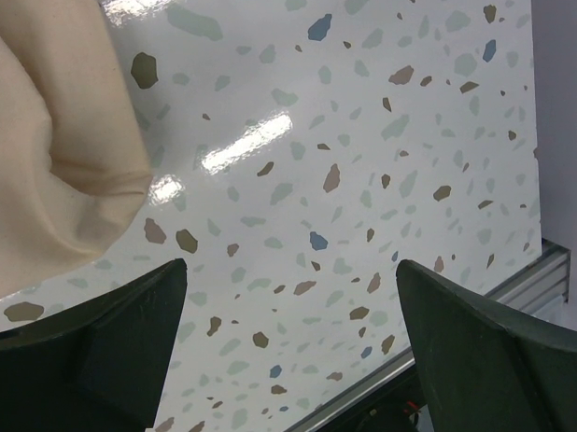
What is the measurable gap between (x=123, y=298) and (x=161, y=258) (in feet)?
0.538

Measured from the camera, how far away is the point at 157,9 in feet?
0.657

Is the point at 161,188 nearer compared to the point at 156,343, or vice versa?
the point at 156,343

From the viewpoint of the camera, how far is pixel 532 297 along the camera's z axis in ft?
1.466

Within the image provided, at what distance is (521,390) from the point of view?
67 millimetres

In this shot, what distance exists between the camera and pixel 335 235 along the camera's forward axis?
303 mm

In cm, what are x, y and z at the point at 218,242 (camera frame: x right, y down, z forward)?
(-5.1, 1.9, 26.8)

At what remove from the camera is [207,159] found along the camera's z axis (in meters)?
0.242

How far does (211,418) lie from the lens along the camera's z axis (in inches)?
13.31

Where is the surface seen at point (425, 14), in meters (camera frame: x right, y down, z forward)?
(0.095, -0.140, 0.253)

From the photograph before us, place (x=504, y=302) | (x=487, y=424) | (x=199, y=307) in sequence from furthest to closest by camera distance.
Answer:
1. (x=504, y=302)
2. (x=199, y=307)
3. (x=487, y=424)

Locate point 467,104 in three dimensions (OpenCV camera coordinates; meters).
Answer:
(0.145, -0.091, 0.296)

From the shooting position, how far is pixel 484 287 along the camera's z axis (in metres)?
0.406

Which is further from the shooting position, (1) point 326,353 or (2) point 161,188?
(1) point 326,353

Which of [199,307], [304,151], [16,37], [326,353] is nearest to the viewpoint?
[16,37]

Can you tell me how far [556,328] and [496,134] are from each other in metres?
0.290

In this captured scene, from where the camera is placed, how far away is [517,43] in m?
0.290

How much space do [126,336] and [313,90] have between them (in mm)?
200

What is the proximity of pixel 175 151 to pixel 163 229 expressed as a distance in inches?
2.13

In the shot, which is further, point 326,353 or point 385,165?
point 326,353

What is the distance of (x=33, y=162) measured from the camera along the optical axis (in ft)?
0.663

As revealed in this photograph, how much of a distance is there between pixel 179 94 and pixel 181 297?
5.20 inches

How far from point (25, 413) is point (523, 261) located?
471 mm
